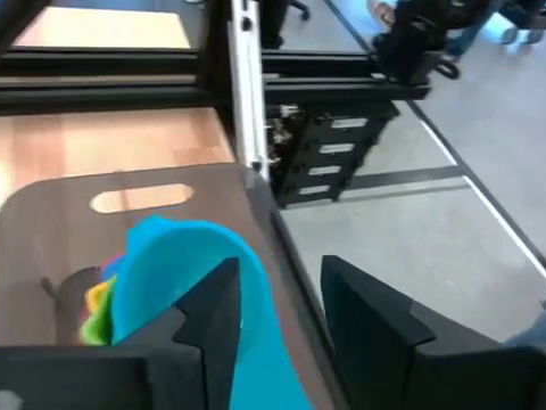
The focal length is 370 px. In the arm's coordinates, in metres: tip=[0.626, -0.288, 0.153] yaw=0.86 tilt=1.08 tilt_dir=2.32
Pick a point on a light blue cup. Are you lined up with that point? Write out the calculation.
Light blue cup: pixel (267, 380)
Where the gripper would land, going straight down: (215, 399)
Gap right in the image: about 0.016 m
Gap up in the image: about -0.006 m, ignoring height (the point only appears above the landing spot because of the viewpoint)
Image right, in the arm's axes = (cos(yaw), sin(yaw)) = (cos(0.86), sin(0.86)) = (0.652, 0.758)
Image up, in the arm's axes = (-sin(yaw), cos(yaw)) = (-0.758, 0.652)
Move = gap right * image right + gap up * image up = 0.016 * (0.652, 0.758) + (-0.006) * (-0.758, 0.652) = (0.015, 0.008) m
Goal = tip + move = (0.626, -0.288) + (0.015, 0.008) = (0.641, -0.280) m
Length of the move = sqrt(0.015^2 + 0.008^2) = 0.017 m
Lined up (within 0.02 m)? 0.017 < 0.02, so yes
